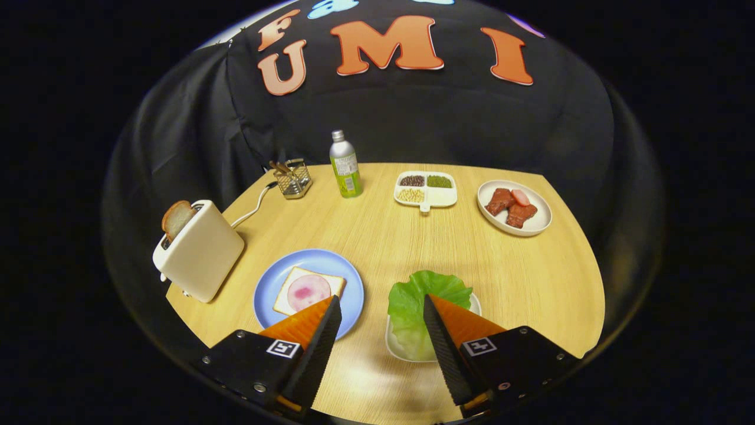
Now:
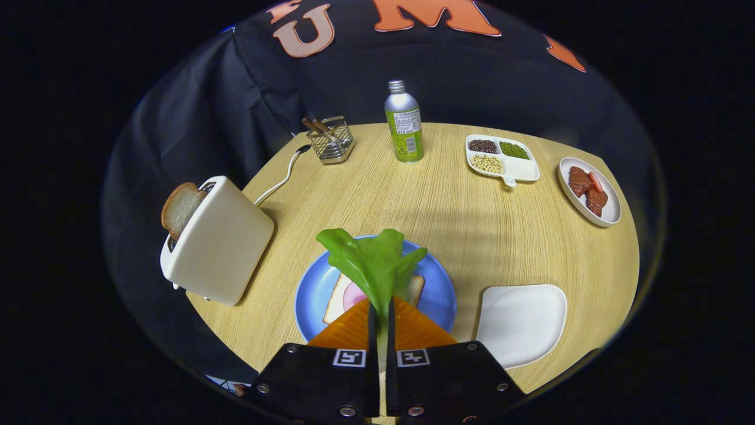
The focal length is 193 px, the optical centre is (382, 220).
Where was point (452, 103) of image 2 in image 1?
[396, 144]
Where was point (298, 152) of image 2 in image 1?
[267, 187]
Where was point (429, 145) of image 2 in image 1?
[368, 183]
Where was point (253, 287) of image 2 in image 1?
[225, 290]
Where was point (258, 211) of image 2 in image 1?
[233, 232]
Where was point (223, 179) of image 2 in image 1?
[209, 202]
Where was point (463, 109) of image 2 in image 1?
[405, 149]
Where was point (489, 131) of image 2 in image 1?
[423, 167]
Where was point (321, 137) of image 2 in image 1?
[285, 177]
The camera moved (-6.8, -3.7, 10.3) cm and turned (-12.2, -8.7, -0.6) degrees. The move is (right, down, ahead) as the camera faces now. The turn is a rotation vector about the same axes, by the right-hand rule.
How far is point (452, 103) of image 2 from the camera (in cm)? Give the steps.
Match in image 1: (396, 144)
Lens distortion: too large to triangulate
Depth ~ 46.8 cm
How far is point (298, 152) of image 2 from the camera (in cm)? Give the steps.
Match in image 1: (267, 187)
Lens distortion: too large to triangulate
Depth ~ 54.6 cm
